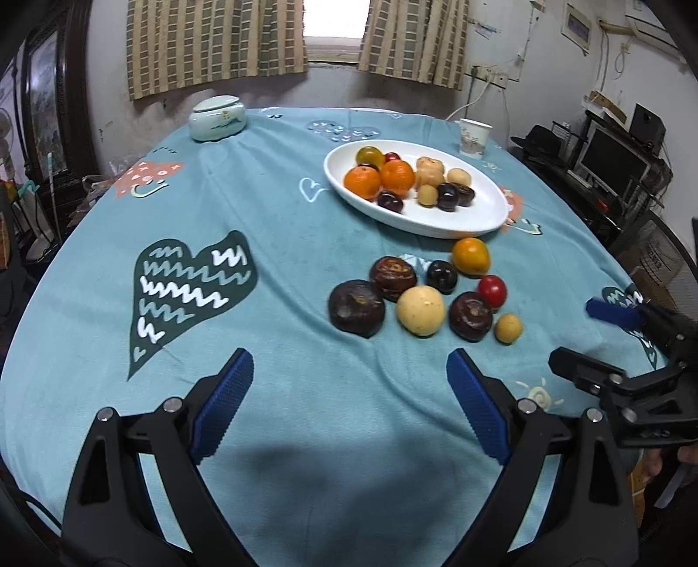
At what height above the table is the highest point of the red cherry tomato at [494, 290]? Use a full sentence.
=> Measured up from the table, the highest point of the red cherry tomato at [494, 290] is at 2.2 centimeters.
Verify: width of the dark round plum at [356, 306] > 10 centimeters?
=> no
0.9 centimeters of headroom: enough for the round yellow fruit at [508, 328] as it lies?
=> no
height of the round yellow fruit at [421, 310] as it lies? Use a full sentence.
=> The round yellow fruit at [421, 310] stands 2.8 centimeters high.
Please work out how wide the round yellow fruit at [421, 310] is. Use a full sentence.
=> The physical width of the round yellow fruit at [421, 310] comes out to 3.7 centimeters.
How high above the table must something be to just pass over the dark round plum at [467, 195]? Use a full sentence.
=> Measured up from the table, the highest point of the dark round plum at [467, 195] is at 2.5 centimeters.
